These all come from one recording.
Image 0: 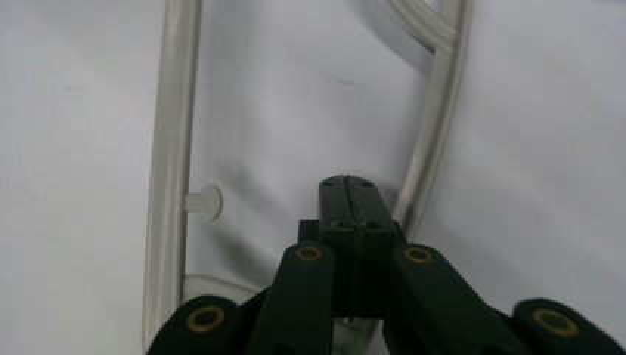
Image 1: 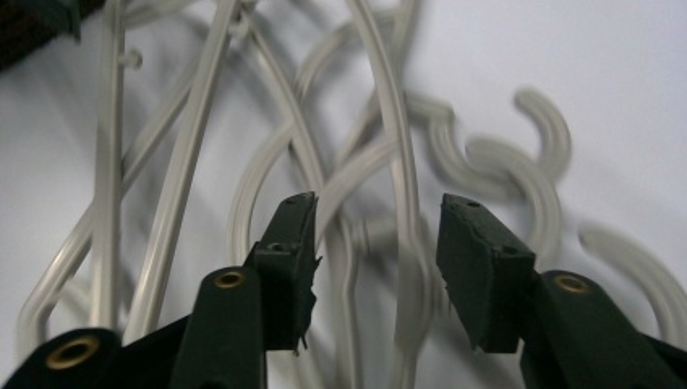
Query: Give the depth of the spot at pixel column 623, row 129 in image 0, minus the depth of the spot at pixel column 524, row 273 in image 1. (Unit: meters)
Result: 0.043 m.
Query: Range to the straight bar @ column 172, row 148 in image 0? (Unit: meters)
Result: Approx. 0.089 m.
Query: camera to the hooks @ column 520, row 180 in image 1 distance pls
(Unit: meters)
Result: Approx. 0.156 m.
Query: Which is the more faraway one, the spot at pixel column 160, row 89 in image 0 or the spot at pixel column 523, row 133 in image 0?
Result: The spot at pixel column 523, row 133 in image 0.
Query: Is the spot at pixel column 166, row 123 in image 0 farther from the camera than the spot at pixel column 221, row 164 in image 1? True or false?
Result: False.
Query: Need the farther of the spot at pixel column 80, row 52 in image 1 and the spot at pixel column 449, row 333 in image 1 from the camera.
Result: The spot at pixel column 80, row 52 in image 1.
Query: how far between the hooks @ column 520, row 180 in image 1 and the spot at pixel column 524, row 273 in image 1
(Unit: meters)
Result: Approx. 0.098 m.
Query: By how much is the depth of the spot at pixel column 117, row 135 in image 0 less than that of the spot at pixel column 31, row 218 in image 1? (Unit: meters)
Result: 0.070 m.
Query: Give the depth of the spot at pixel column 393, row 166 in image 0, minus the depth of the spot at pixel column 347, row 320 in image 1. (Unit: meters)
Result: -0.033 m.
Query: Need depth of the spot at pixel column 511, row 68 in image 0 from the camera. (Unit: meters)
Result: Approx. 0.117 m.
